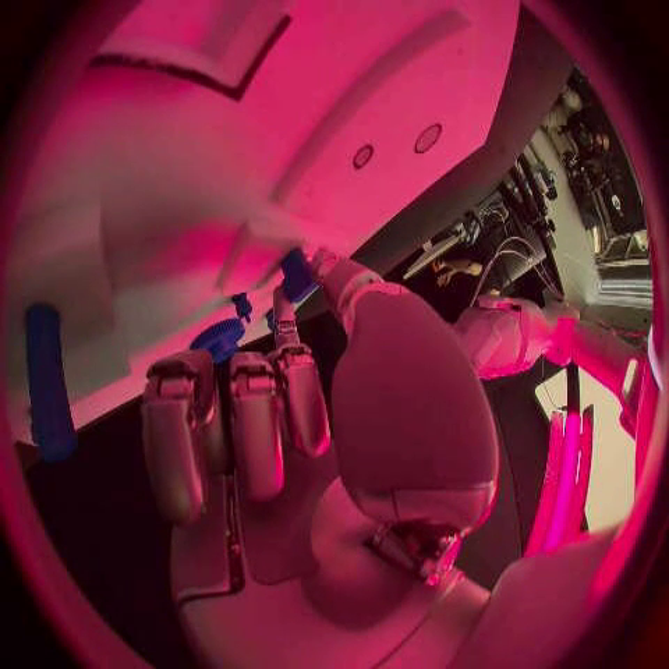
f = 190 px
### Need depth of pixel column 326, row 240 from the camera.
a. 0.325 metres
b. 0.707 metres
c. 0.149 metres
c.

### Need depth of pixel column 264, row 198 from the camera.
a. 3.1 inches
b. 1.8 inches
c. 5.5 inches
a.

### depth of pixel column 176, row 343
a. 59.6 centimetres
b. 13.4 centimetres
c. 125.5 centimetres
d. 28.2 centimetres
b.

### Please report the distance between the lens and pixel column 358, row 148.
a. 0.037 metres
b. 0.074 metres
b.

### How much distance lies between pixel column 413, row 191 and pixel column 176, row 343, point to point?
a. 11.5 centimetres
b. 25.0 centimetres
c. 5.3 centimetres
b.

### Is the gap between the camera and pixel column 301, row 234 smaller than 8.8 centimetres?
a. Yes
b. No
b.

